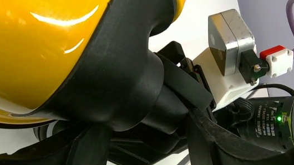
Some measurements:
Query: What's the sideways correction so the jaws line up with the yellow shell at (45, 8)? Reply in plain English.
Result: The left-right offset of the yellow shell at (45, 8) with respect to the end effector is 3cm left.
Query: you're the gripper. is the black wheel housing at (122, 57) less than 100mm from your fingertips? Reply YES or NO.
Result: YES
